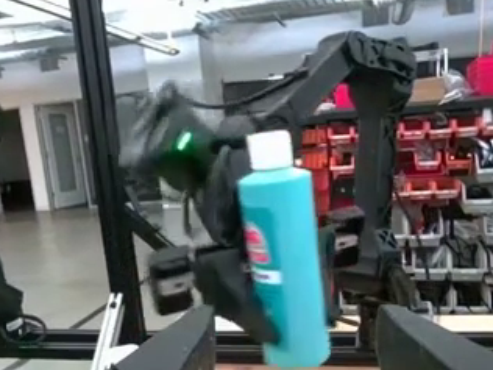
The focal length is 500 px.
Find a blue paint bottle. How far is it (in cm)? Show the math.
Location: (276, 188)
Opposite edges: (269, 133), (295, 367)
Size in the image = sqrt((295 - 269)^2 + (367 - 133)^2) = 235 px
Physical size ≈ 16.7 cm
Distance = focal length * physical size / size in the image = 500 * 16.7 / 235 = 35.5 cm
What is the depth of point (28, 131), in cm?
536.5
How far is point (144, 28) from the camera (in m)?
5.212
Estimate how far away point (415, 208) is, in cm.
217.7
